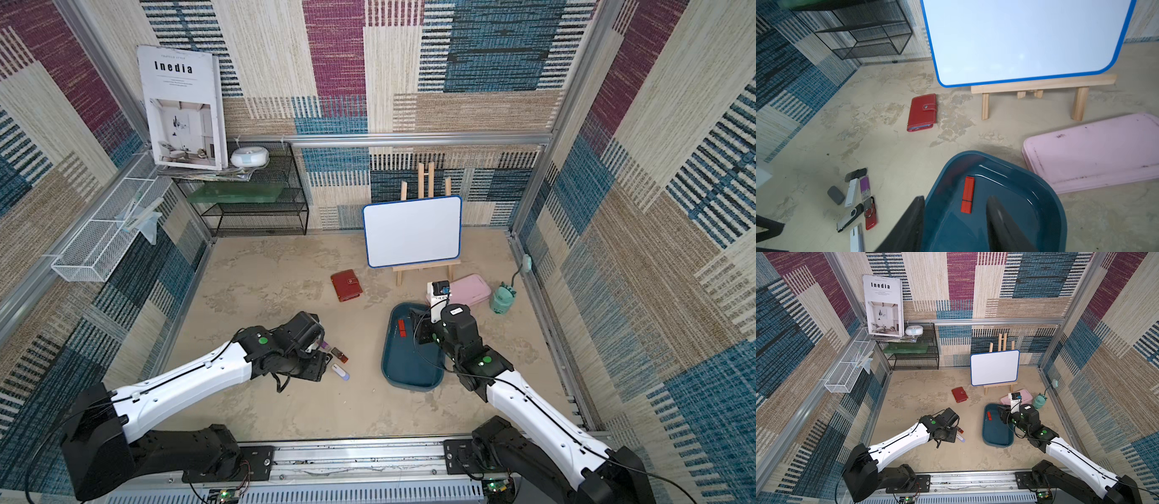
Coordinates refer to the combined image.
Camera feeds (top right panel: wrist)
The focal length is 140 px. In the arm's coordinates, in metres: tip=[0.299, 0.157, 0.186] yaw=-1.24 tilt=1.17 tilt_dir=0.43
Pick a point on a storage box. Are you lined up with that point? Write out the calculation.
Storage box: at (1039, 197)
Going straight down, the gripper lands at: (982, 232)
Gap right in the picture: about 0.088 m
Gap up in the picture: about 0.034 m
Picture right, in the arm's axes = (cos(yaw), sin(yaw)) = (cos(-1.24), sin(-1.24)) = (0.325, -0.946)
Picture up, in the arm's axes = (-sin(yaw), cos(yaw)) = (0.946, 0.325)
Move = gap right * picture right + gap up * picture up = 0.088 * (0.325, -0.946) + 0.034 * (0.946, 0.325) = (0.061, -0.072) m
Target = tip + move = (0.299, 0.157) + (0.061, -0.072) = (0.360, 0.085) m
Length of the move = sqrt(0.061^2 + (-0.072)^2) = 0.094 m
Lined up (within 0.02 m)? 0.094 >= 0.02, so no
